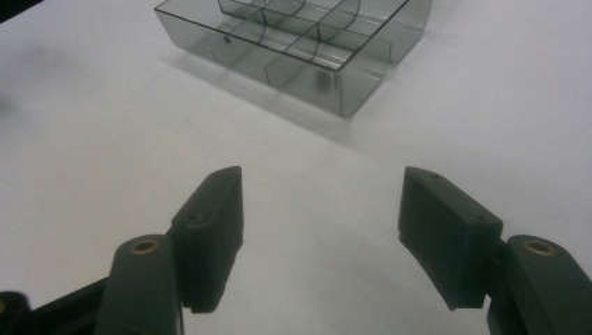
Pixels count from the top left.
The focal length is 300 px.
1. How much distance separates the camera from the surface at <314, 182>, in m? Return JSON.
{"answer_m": 0.179}
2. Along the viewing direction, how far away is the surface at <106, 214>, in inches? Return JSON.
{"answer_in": 7.5}
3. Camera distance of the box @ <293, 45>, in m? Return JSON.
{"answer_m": 0.256}
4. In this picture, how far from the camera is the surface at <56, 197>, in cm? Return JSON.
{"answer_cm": 20.8}
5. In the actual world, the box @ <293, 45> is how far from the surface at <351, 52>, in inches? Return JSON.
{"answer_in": 2.1}
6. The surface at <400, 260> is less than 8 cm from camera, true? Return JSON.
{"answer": false}
